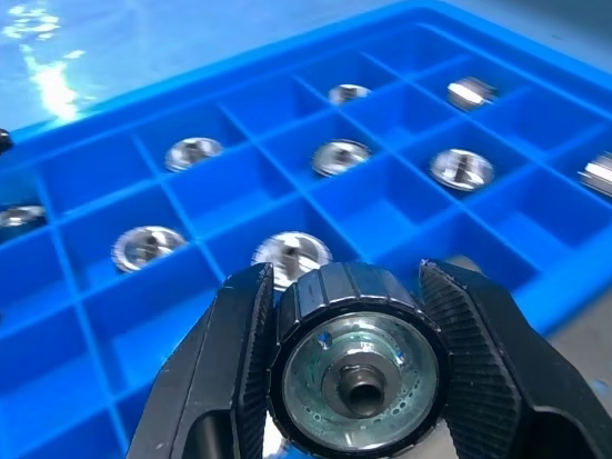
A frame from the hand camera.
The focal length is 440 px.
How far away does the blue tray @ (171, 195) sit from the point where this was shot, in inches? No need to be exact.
9 inches

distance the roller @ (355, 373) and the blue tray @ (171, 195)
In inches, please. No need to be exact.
7 inches

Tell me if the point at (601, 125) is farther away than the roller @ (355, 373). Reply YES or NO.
YES

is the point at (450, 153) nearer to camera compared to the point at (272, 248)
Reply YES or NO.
NO

